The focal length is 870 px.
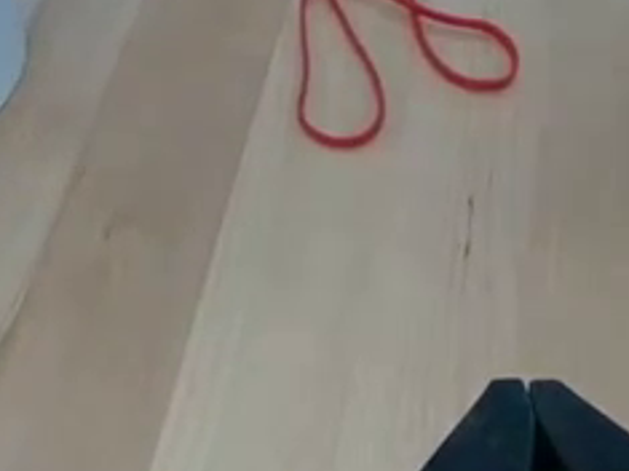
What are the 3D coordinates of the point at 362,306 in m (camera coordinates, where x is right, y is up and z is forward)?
(0.015, -0.021, 0.254)

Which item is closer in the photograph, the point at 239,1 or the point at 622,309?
the point at 622,309

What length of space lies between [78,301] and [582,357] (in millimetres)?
145

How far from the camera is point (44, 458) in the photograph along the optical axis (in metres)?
0.24

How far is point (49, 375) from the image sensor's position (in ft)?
0.81

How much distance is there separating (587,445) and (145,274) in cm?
19.4

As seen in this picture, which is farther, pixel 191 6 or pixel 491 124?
pixel 191 6

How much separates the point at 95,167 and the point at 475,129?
120 millimetres

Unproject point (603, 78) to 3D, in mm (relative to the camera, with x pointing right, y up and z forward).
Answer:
(101, 55, 294)

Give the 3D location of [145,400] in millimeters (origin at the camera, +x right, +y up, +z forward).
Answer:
(-45, -45, 243)

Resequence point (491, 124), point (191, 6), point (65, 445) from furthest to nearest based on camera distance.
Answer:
point (191, 6) > point (491, 124) > point (65, 445)

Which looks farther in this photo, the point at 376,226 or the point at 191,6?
the point at 191,6

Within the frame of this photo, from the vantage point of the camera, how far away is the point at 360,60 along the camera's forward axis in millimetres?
299

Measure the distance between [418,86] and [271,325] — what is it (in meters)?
0.10

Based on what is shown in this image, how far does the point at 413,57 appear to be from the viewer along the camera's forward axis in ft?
0.98

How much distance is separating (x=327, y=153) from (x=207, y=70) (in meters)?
0.05

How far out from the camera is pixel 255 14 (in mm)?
309

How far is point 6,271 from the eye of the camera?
0.26 m

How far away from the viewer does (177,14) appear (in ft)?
1.02

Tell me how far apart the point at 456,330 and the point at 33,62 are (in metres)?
0.16

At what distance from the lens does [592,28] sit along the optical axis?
1.004 feet

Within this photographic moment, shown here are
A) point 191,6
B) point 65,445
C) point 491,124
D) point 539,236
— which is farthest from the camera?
point 191,6

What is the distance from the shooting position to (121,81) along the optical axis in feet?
0.97
